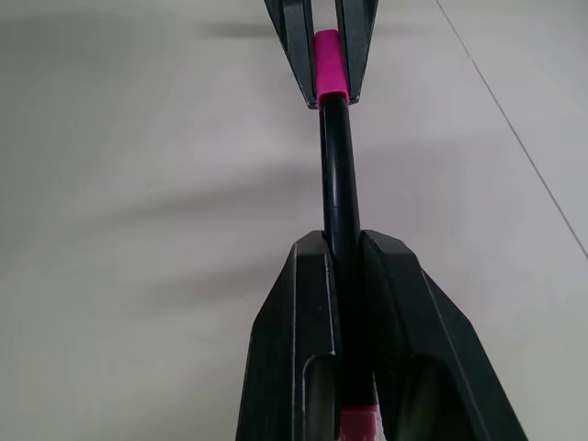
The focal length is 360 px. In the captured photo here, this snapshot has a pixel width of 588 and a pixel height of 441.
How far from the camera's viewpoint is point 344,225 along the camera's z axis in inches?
3.55

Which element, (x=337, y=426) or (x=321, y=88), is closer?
(x=337, y=426)

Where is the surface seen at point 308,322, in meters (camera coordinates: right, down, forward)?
(0.003, 0.017, 0.061)

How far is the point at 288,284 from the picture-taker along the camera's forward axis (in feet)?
0.227

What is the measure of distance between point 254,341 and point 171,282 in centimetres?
12.1

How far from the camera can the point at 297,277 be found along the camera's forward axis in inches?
2.73

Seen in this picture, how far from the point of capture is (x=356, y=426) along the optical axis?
72 mm

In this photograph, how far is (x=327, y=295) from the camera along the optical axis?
0.217 feet

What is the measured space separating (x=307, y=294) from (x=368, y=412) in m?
0.030

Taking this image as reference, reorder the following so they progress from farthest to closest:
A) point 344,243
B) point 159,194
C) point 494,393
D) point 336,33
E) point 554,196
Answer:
1. point 554,196
2. point 159,194
3. point 336,33
4. point 344,243
5. point 494,393

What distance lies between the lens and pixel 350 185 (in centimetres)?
9.5

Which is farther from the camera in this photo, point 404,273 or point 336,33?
point 336,33

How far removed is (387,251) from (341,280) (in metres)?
0.015

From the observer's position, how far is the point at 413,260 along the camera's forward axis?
0.072 m

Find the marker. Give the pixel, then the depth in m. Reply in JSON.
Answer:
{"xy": [337, 175], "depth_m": 0.096}

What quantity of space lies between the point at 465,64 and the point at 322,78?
25.8 centimetres

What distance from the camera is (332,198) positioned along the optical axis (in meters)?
0.094

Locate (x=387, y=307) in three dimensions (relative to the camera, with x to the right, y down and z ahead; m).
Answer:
(0.018, 0.016, 0.066)

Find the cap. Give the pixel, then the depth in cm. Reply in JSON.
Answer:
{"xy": [330, 65], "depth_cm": 11.4}
